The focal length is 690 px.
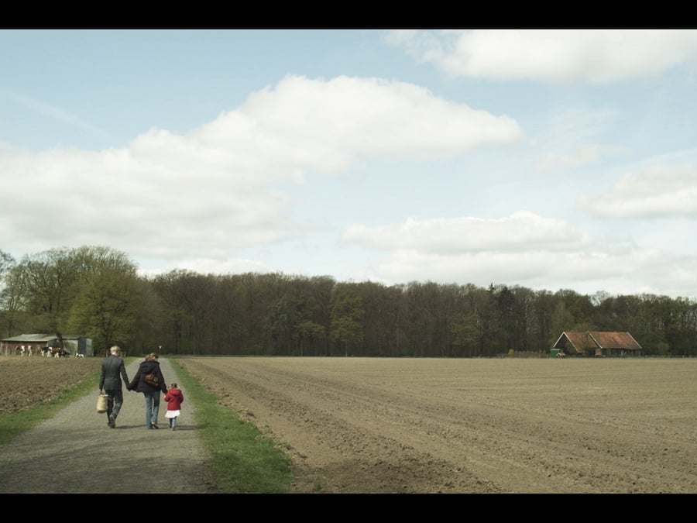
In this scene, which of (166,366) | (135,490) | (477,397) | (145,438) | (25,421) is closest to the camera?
(135,490)

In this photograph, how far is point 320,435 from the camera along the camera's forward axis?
17230mm

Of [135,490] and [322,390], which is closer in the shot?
[135,490]

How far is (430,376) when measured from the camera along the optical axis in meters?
50.6

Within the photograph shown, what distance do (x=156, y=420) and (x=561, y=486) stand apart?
35.9ft

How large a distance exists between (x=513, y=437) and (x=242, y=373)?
121 ft

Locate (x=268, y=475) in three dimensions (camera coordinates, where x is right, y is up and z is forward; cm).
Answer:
(-133, -358, 1164)

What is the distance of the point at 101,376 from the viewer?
60.1 ft

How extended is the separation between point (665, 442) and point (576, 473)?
596cm

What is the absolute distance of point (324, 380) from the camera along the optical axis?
141ft

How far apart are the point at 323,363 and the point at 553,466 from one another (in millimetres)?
66496

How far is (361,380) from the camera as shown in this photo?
4483 cm

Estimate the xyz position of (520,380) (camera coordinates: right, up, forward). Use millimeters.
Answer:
(11958, -8229, 47347)

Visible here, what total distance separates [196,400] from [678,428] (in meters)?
16.9

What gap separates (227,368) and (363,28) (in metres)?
60.0

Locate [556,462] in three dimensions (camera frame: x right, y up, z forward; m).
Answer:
(4.15, -4.01, 13.60)

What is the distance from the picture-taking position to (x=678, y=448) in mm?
15867

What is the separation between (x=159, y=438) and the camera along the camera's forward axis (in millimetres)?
15930

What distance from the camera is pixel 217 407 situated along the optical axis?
2392cm

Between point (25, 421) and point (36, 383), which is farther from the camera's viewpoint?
point (36, 383)

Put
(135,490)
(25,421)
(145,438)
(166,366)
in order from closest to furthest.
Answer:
(135,490) → (145,438) → (25,421) → (166,366)

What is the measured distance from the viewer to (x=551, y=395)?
1302 inches
